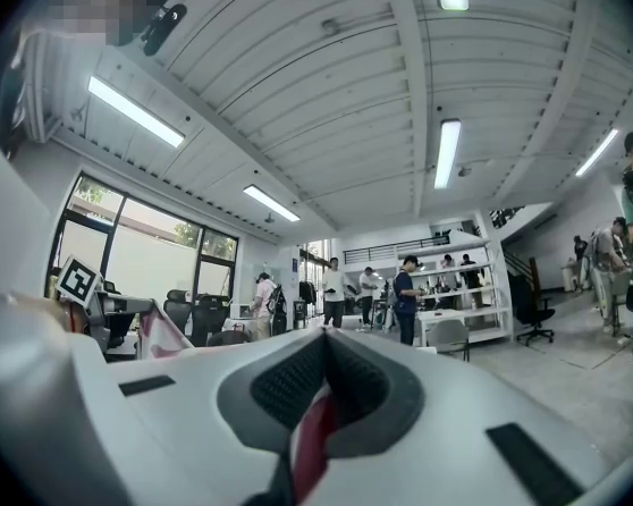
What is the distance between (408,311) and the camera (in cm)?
209.4

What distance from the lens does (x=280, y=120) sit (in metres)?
1.56

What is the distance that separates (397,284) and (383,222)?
1954mm

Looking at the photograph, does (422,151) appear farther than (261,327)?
No

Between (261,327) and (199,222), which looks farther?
(199,222)

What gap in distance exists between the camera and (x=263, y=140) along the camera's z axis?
1.81 m

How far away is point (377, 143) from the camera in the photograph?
183.2 centimetres

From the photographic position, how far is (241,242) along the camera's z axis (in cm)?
407.2

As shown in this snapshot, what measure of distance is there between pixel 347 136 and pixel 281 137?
0.79m

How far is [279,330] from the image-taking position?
8.457ft

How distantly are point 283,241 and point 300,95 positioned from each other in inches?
153.65

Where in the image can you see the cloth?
(310, 443)

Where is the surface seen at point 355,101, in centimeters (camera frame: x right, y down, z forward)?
(36.8, -151.0, 132.5)

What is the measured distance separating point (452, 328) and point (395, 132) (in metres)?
2.29

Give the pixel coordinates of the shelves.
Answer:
(440, 281)

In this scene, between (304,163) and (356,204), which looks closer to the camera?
(304,163)

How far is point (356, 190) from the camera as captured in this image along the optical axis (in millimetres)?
2844

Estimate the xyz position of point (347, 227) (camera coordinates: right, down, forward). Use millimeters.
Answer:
(773, -633, 4161)

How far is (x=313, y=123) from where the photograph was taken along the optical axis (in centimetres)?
160.0
